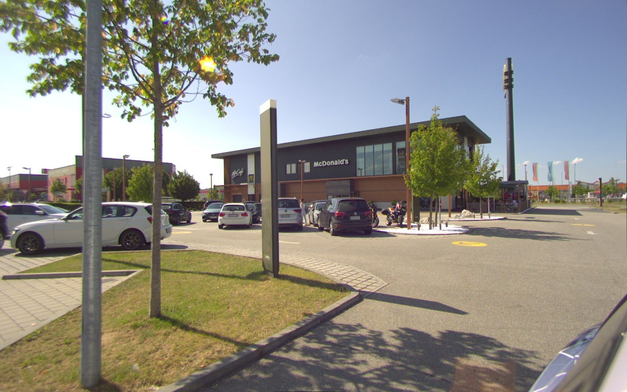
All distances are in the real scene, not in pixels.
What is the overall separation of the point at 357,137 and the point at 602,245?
31053 mm

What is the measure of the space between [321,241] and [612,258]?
25.5ft

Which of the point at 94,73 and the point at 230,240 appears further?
the point at 230,240

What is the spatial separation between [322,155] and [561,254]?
3647cm

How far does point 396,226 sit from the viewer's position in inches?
681

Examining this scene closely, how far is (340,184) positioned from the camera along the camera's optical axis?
1615 inches

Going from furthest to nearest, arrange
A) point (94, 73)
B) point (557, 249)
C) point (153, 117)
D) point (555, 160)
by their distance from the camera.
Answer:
point (555, 160) > point (557, 249) > point (153, 117) > point (94, 73)

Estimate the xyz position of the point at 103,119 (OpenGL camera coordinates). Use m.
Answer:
(-1.63, 0.56, -2.57)

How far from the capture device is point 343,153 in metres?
42.2

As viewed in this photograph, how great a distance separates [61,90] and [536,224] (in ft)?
66.6

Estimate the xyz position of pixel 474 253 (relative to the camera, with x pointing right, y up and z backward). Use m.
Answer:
(4.37, -1.54, -8.55)

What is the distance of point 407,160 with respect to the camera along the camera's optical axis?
1482cm

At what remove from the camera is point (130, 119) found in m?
3.69

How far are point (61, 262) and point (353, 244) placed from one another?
25.5ft

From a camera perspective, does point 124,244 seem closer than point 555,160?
Yes

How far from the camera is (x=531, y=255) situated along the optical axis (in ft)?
27.1

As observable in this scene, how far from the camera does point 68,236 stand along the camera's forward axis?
9372mm

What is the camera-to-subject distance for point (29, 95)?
11.8 feet

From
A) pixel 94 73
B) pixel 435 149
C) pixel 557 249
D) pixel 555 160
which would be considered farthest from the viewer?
pixel 555 160

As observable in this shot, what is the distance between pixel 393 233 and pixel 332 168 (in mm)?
29685

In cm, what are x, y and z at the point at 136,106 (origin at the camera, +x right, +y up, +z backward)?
(-242, 116, -456)

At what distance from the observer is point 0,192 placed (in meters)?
59.6
